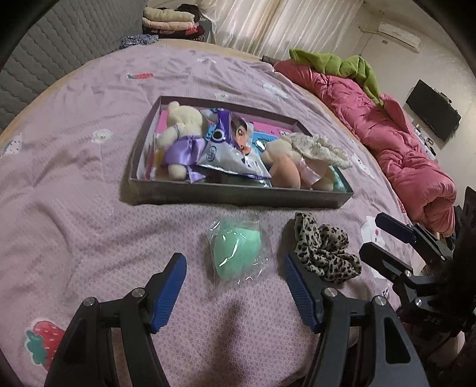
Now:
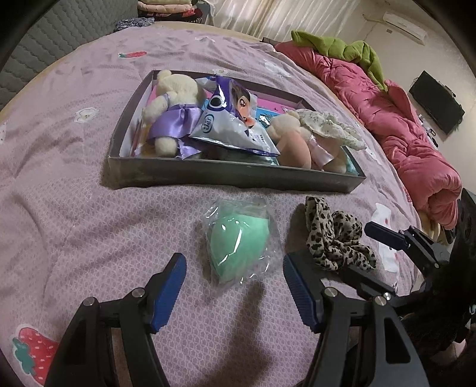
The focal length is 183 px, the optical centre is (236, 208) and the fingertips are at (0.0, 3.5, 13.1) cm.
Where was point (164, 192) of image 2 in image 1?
[176, 209]
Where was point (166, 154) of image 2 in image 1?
[177, 179]
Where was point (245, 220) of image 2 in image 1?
[241, 232]
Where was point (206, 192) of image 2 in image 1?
[209, 209]
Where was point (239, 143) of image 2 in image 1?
[236, 169]
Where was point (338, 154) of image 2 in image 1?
[326, 173]
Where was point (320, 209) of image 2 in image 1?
[306, 223]
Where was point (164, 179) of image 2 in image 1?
[176, 198]
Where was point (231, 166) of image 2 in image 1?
[230, 189]
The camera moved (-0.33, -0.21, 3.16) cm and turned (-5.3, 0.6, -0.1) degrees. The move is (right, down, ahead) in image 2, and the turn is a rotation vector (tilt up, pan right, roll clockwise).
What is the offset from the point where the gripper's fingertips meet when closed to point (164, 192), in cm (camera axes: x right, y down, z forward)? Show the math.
In image 1: (176, 209)
Lens distortion: small
Corrected for the turn = (176, 209) rotated by (5.3, -0.6, 0.1) degrees = (174, 192)
Disparity in x = 174 - 164 = 10 px
Pixels from centre = 174 - 236 = -62 px
Depth = (focal length · move right - pixels from centre · move ahead) / disparity = (183 · (-0.33) - (-62) · 3.16) / 10 = (-60.39 - (-195.92)) / 10 = 135.53 / 10 = 13.6 cm
Right of the camera ≈ -5.7 cm
Down from the camera ≈ -1.3 cm
Offset = (right, down, depth) - fingertips = (-5.7, -1.3, 13.6) - (0.0, 3.5, 13.1) = (-5.7, -4.8, 0.5) cm
Would closing now pinch that exact spot? no
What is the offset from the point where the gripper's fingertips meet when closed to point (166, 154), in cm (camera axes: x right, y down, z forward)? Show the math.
In image 1: (177, 179)
Lens distortion: small
Corrected for the turn = (177, 179) rotated by (5.3, -0.6, 0.1) degrees = (174, 161)
Disparity in x = 174 - 166 = 8 px, too small to triangulate
Depth ≈ 12.2 cm
Right of the camera ≈ -5.1 cm
Down from the camera ≈ -3.9 cm
Offset = (right, down, depth) - fingertips = (-5.1, -3.9, 12.2) - (0.0, 3.5, 13.1) = (-5.1, -7.4, -0.9) cm
Would closing now pinch that exact spot? no
